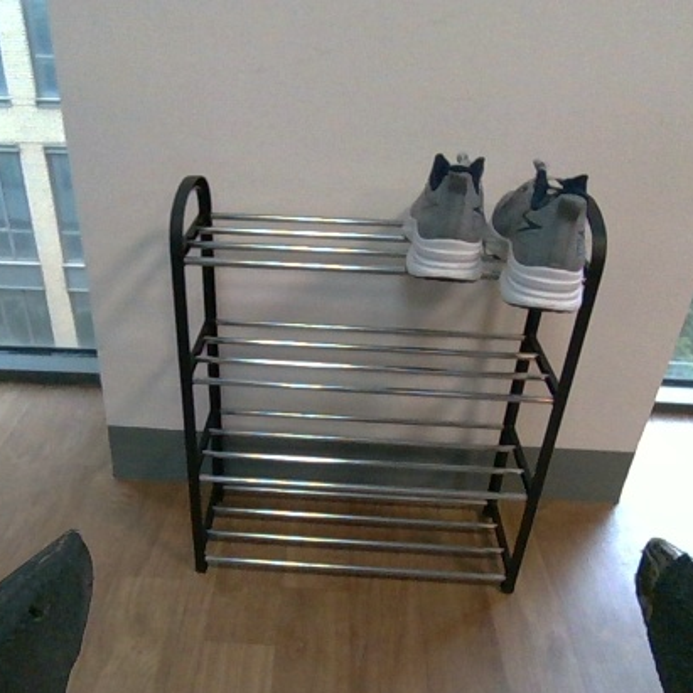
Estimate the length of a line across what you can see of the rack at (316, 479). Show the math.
Physical size: about 48.2 cm
Opposite edges: (181, 375), (566, 395)
Size in pixels = sqrt((566 - 181)^2 + (395 - 375)^2) = 386 px
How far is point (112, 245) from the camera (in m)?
0.962
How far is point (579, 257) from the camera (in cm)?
66.8
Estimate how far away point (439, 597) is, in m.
0.953
